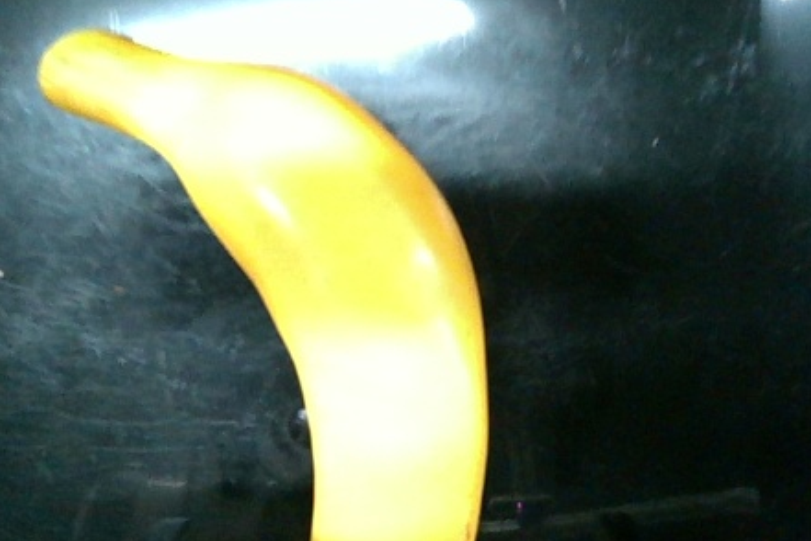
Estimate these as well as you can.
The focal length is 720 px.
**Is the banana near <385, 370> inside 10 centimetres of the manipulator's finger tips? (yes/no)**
Yes.

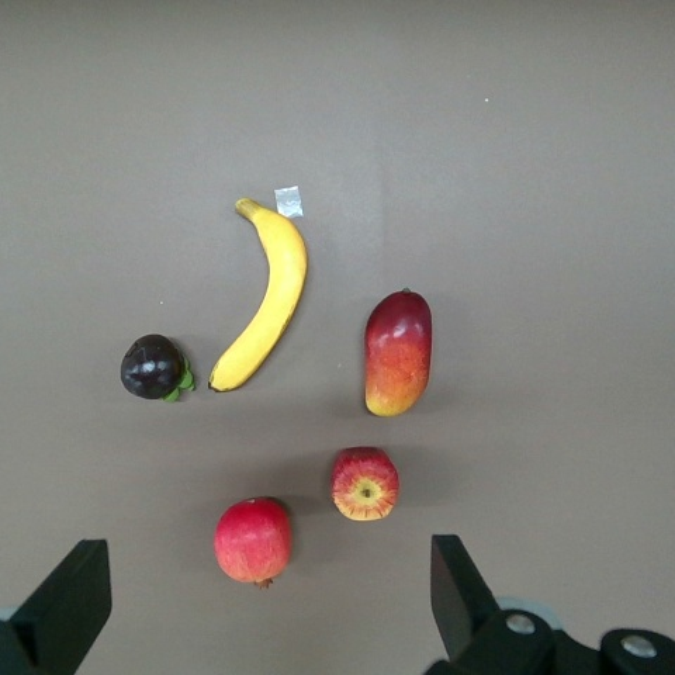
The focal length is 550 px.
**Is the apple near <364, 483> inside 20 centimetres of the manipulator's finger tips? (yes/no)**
No.

